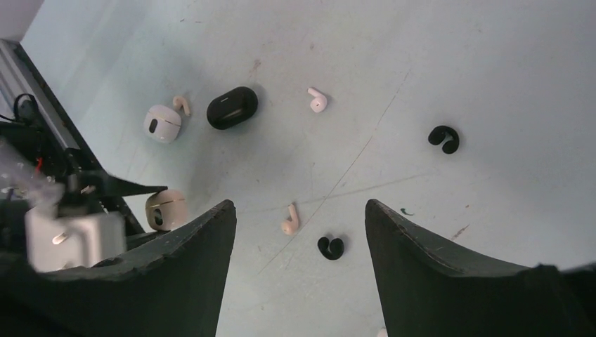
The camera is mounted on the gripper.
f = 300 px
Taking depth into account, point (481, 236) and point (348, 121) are 15.8 cm apart.
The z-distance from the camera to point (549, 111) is 24.4 cm.
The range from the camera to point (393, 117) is 29.3 cm.
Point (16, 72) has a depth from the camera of 57.5 cm.
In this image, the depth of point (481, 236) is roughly 25.4 cm.
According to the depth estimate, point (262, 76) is 35.9 cm from the camera.
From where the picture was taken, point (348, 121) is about 31.1 cm away.
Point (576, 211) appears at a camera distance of 23.0 cm.
